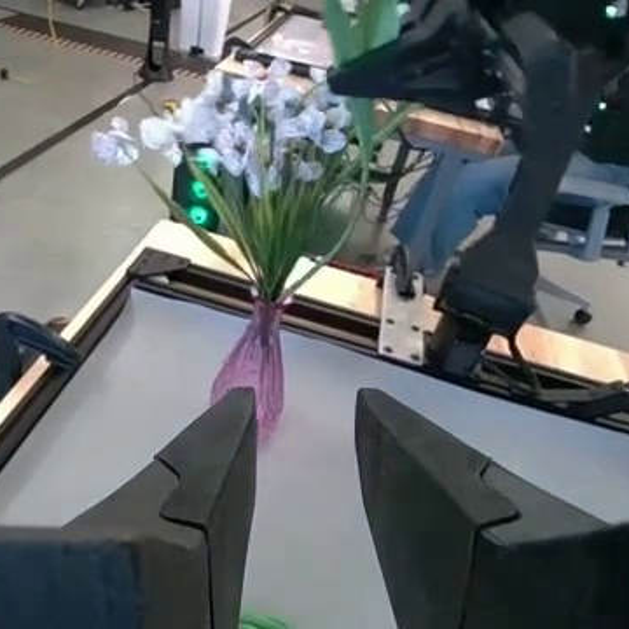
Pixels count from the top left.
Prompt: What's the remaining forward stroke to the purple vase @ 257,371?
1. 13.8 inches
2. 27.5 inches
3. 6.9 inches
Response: 1. 13.8 inches

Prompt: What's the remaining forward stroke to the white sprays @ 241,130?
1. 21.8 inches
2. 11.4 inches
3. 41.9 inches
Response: 2. 11.4 inches

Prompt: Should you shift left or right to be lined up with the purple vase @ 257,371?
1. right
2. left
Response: 2. left

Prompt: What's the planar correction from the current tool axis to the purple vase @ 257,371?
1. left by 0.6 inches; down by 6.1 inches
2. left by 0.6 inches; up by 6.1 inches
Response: 1. left by 0.6 inches; down by 6.1 inches

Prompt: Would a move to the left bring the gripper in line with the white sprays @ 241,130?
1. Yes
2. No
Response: 1. Yes

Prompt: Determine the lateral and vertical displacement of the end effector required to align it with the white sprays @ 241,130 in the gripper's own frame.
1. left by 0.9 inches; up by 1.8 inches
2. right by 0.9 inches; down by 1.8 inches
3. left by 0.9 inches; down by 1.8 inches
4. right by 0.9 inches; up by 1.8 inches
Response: 1. left by 0.9 inches; up by 1.8 inches

